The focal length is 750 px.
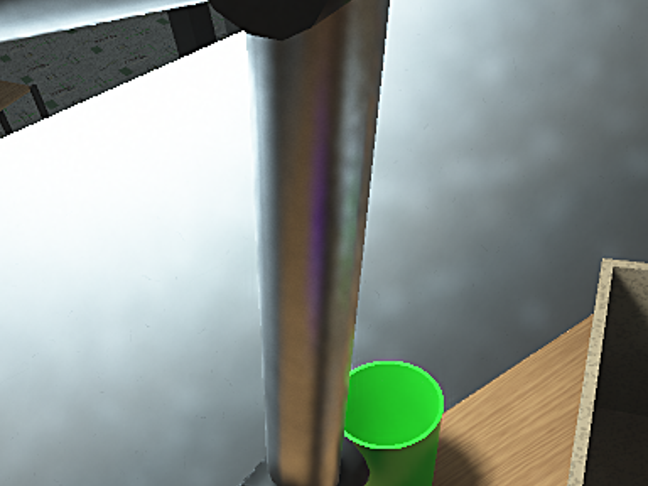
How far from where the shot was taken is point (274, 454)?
45.9cm

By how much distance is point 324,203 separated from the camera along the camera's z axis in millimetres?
296

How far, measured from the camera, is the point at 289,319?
0.35 metres

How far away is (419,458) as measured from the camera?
586mm

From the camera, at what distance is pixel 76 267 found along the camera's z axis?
0.57 meters
